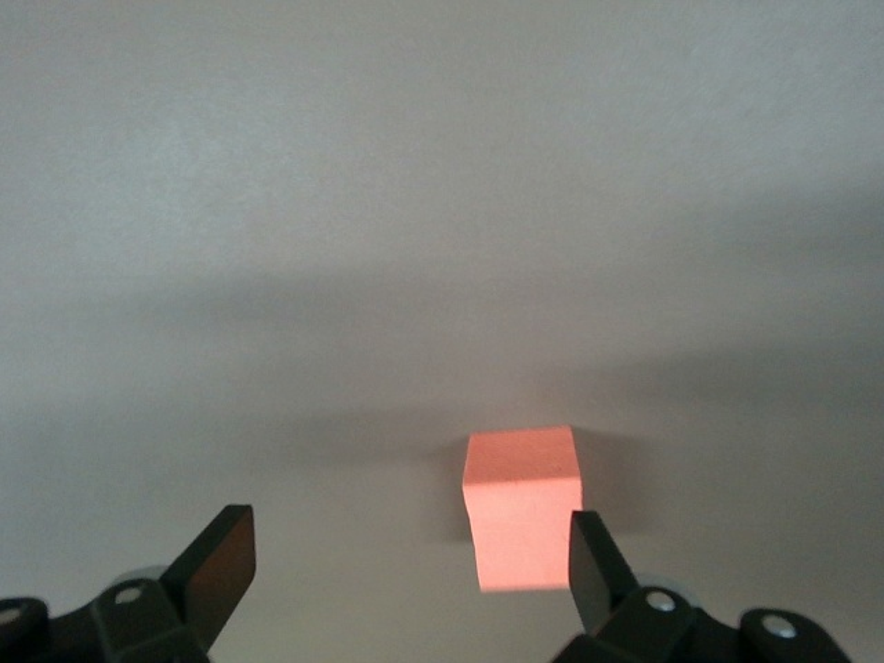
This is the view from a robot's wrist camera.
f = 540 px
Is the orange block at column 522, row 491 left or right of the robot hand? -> Confirmed: right.
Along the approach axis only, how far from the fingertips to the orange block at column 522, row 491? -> Looks like 0.091 metres.
